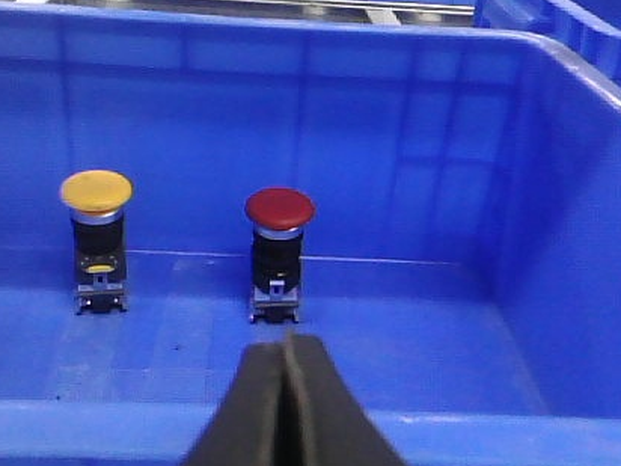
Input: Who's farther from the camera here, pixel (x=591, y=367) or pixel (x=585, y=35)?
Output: pixel (x=585, y=35)
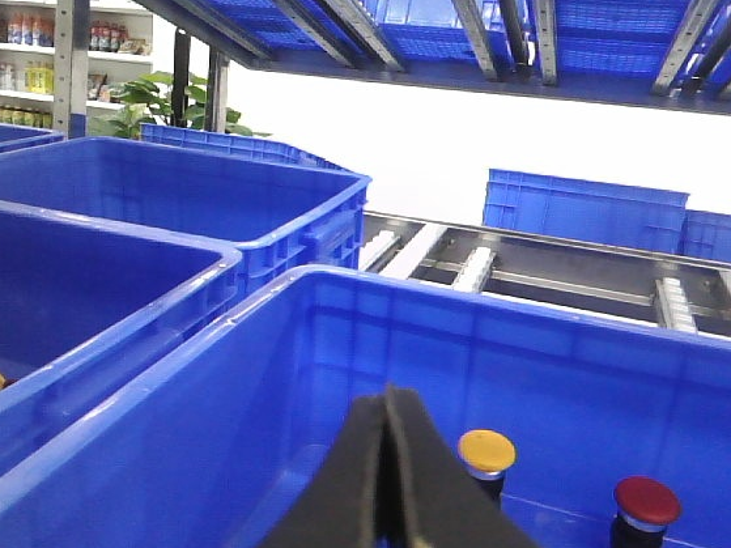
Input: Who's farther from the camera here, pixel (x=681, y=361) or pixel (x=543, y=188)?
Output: pixel (x=543, y=188)
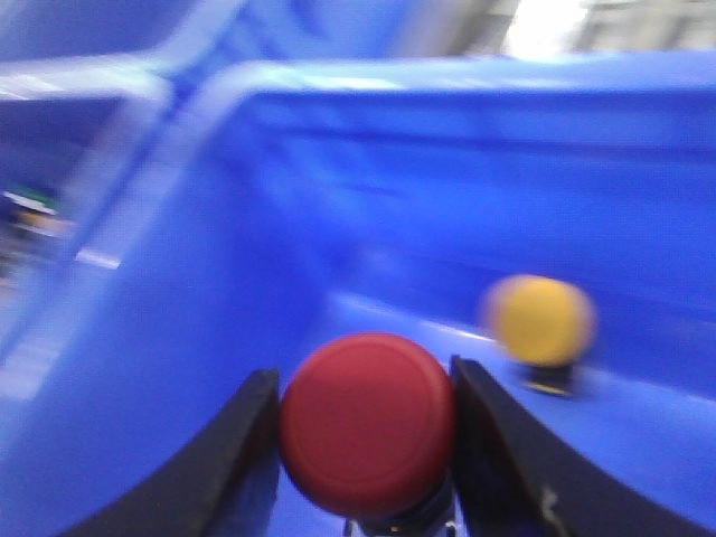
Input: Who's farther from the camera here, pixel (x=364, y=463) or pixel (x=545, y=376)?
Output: pixel (x=545, y=376)
